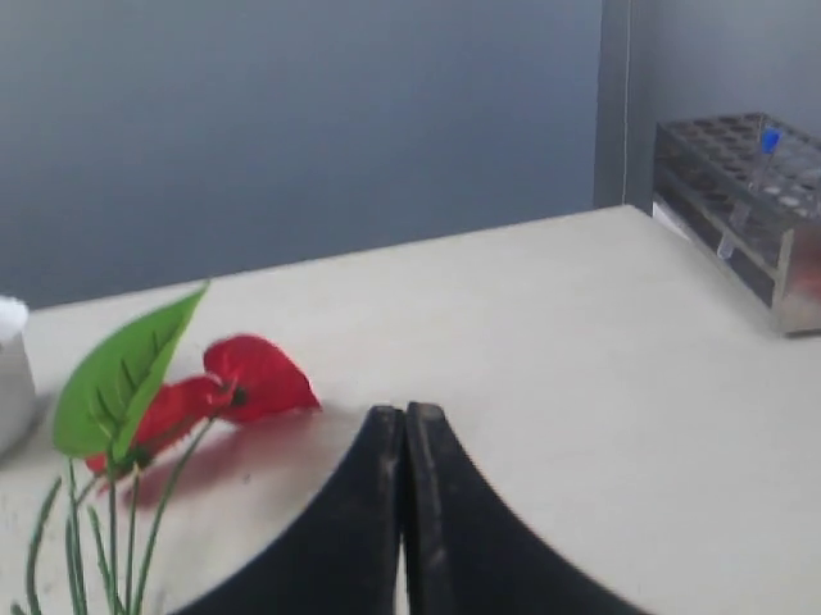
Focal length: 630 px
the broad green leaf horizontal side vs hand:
left
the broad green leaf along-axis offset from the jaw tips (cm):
18.2
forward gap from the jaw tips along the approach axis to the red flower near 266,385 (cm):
26.6
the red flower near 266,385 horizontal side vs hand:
left
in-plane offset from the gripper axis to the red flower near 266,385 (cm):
left: 9.0, then down: 13.8
